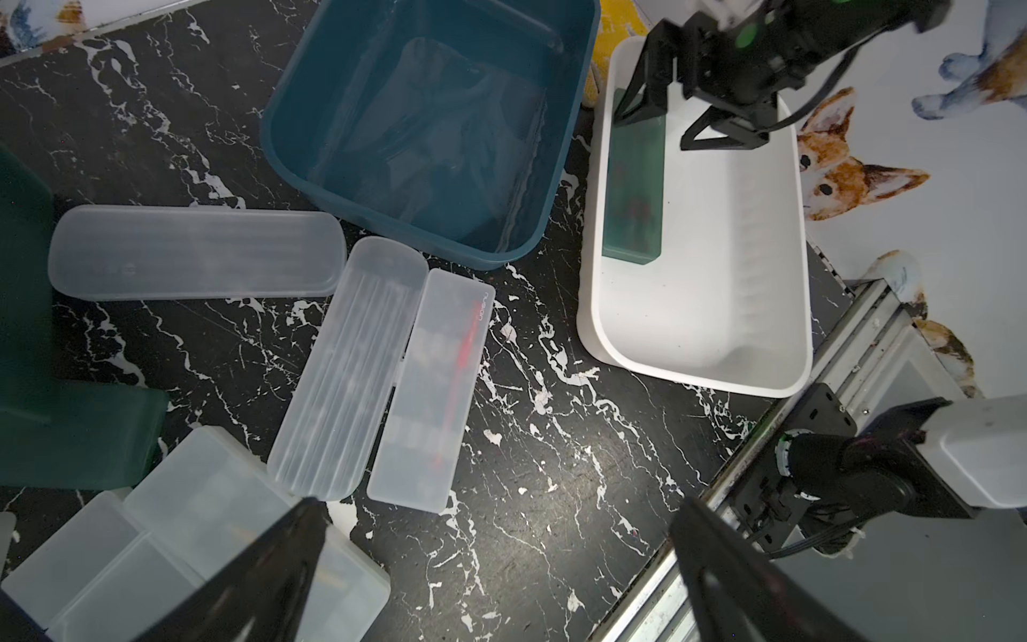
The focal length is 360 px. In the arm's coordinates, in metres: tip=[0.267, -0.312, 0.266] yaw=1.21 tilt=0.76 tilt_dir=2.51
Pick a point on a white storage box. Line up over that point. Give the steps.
White storage box: at (700, 317)
Going straight down, the gripper lands at: (436, 445)
Offset right in the image: about 0.302 m
Offset up in the image: about 0.125 m
Image right, in the arm's axes = (cos(yaw), sin(yaw)) = (cos(1.21), sin(1.21)) = (0.353, 0.936)
Image up, in the arm's axes = (-sin(yaw), cos(yaw)) = (-0.936, 0.353)
Move = offset right * image right + offset up * image up = 0.302 * (0.353, 0.936) + 0.125 * (-0.936, 0.353) = (-0.010, 0.327) m
New position = tip + move = (0.267, -0.312) + (-0.010, 0.327) = (0.257, 0.015) m
Distance to move = sqrt((-0.010)^2 + 0.327^2) = 0.327 m
Lined up before moving (within 0.02 m)? 0.327 >= 0.02, so no
